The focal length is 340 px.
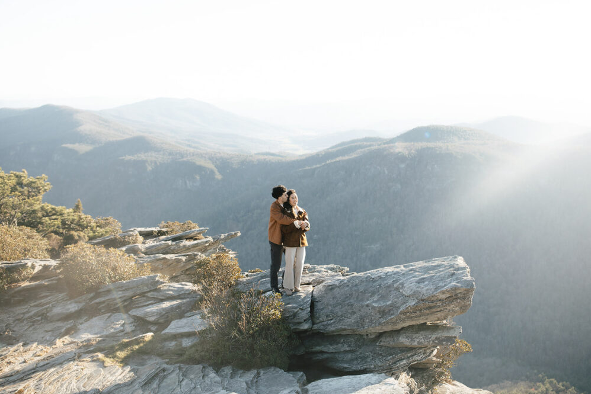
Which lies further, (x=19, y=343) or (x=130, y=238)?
(x=130, y=238)

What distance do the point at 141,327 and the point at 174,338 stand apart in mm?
2045

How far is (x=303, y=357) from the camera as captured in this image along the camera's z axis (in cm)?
1338

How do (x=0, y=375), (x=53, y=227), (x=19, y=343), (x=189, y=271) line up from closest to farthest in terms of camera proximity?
1. (x=0, y=375)
2. (x=19, y=343)
3. (x=189, y=271)
4. (x=53, y=227)

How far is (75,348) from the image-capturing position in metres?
12.6

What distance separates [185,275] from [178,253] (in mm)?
2521

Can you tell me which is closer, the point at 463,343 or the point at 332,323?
the point at 332,323

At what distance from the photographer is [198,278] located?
53.4 feet

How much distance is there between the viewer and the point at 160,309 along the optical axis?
47.8 feet

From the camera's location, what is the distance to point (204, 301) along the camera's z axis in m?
14.0

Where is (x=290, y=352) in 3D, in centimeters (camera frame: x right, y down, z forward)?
(-20, 574, 1255)

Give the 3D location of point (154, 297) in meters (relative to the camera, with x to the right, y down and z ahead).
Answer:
(-6.47, 4.60, 15.55)

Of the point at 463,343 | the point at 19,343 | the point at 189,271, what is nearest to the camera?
the point at 19,343

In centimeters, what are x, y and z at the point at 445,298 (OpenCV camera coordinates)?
(501, 340, 1140)

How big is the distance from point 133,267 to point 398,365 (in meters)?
13.2

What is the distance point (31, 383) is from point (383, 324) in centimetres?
1151

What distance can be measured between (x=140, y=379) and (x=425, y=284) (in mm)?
9857

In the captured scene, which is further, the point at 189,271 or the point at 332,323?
the point at 189,271

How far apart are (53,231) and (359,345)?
2733 cm

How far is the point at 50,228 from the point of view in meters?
26.9

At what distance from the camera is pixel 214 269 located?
15.9 meters

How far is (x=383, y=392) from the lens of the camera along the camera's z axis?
9717 mm

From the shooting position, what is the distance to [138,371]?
11255 millimetres
